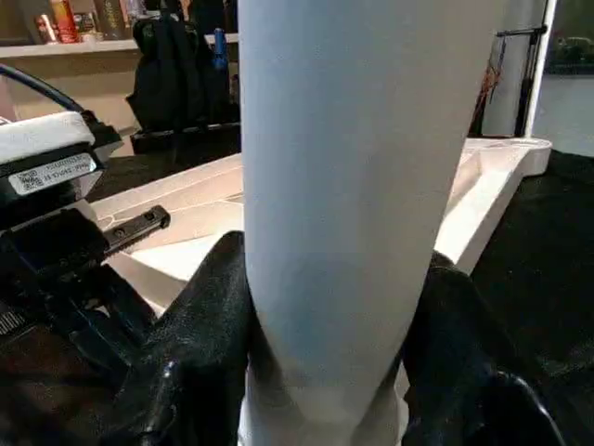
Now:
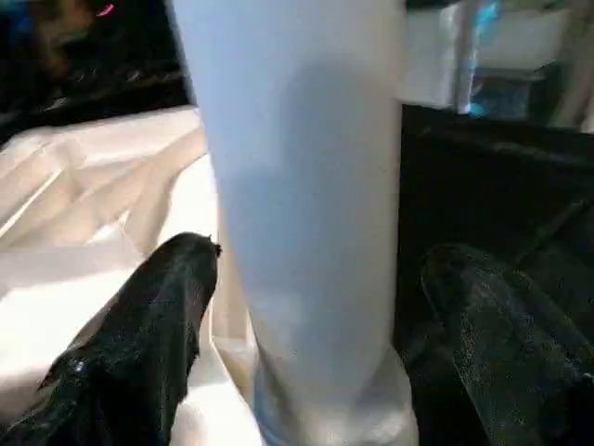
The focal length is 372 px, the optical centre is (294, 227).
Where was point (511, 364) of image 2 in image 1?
on the gripper
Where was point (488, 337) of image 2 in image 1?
on the gripper
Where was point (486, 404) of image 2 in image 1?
on the gripper
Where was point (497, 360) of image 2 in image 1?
on the gripper
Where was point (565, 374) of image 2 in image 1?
on the gripper
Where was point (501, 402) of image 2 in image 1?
on the gripper
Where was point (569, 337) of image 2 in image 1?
on the gripper
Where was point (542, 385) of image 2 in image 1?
on the gripper
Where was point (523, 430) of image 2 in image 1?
on the gripper
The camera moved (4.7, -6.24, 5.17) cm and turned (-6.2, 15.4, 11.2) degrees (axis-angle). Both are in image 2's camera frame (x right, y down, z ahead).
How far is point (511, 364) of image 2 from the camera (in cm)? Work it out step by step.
Match in image 1: it moves with the camera, so can't triangulate
Depth by eye ≈ 6.0 cm
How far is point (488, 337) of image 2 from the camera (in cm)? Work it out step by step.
Match in image 1: it moves with the camera, so can't triangulate
Depth by eye ≈ 6.4 cm
